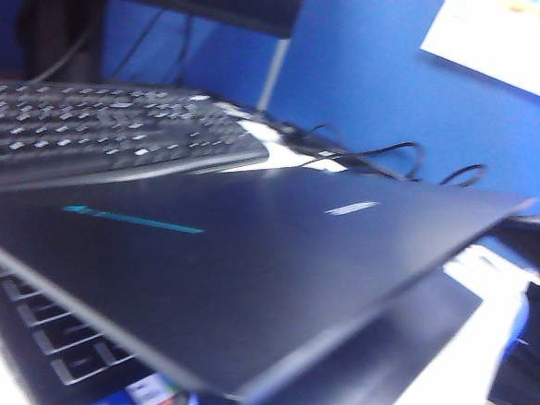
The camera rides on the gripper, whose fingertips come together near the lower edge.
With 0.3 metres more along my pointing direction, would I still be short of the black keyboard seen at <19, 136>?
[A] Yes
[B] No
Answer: B
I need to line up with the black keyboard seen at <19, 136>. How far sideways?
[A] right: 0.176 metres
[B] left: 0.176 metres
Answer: B
